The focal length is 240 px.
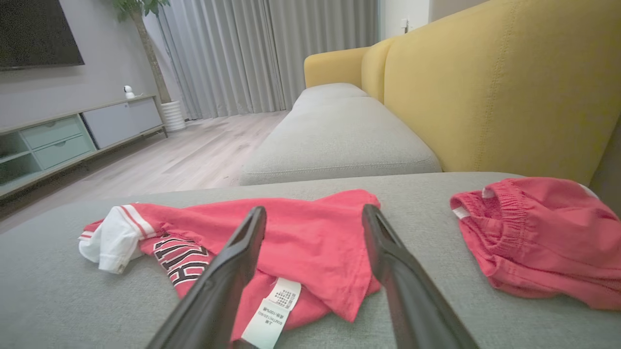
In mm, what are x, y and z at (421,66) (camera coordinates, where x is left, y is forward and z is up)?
(-376, 801, 434)

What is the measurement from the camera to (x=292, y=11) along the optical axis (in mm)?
3058

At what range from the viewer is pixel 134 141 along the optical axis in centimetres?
278.7

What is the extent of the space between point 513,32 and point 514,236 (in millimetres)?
448

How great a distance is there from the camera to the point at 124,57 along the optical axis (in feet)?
8.688

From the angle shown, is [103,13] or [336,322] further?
[103,13]

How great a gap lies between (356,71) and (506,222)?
269.0 cm

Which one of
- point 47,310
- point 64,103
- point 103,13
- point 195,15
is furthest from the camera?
point 195,15

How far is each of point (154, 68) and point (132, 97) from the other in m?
0.613

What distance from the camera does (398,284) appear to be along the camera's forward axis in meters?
0.071

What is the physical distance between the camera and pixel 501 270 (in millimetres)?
198

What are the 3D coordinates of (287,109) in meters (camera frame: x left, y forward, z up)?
(0.359, 3.632, 1.282)

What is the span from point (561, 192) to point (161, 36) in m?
4.390

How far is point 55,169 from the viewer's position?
65.23 inches

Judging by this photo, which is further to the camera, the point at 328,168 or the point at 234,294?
the point at 328,168

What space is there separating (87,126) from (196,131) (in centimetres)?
117.1

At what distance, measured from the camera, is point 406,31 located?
1913mm

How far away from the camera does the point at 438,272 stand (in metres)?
0.231

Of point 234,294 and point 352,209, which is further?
point 352,209

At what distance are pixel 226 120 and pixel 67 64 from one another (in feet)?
5.653

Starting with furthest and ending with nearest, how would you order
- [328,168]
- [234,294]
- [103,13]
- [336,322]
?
[103,13]
[328,168]
[336,322]
[234,294]

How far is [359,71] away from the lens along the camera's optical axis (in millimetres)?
2524

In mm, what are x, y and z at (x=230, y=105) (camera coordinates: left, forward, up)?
(1257, 3698, 1377)
